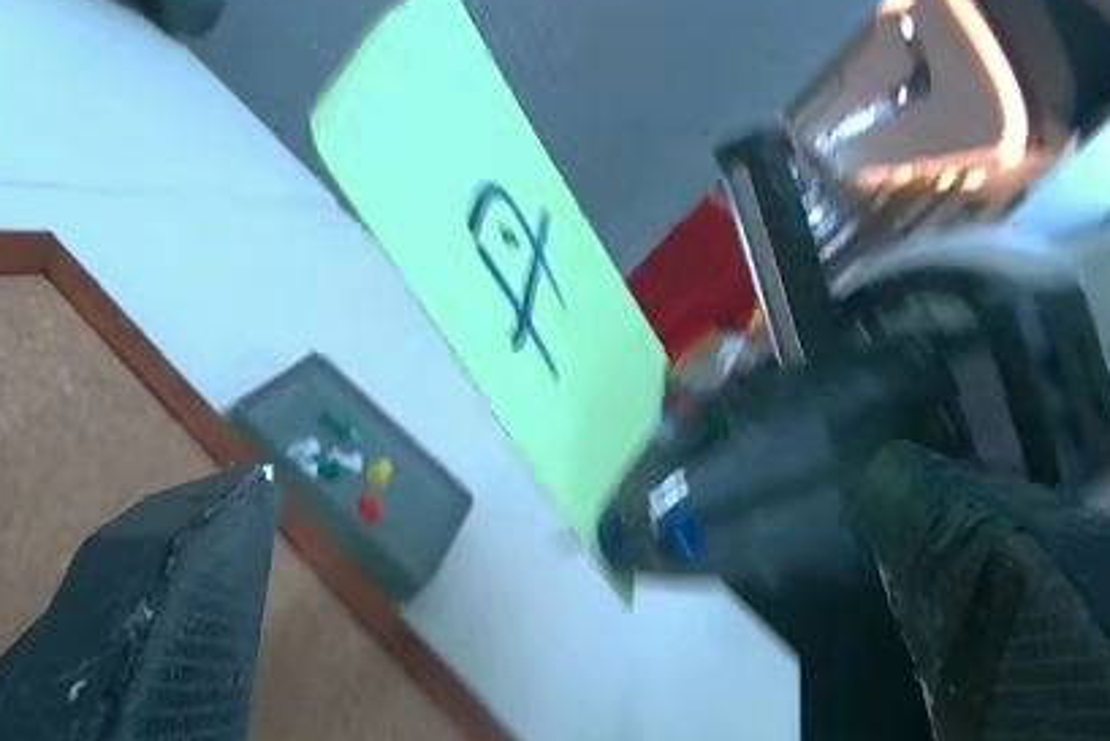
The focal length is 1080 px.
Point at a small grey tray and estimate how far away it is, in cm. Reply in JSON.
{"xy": [351, 484], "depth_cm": 37.1}
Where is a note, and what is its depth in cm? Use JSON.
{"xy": [492, 275], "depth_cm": 14.5}
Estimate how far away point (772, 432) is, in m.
0.151
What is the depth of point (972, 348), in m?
0.178
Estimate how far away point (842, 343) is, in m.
0.185
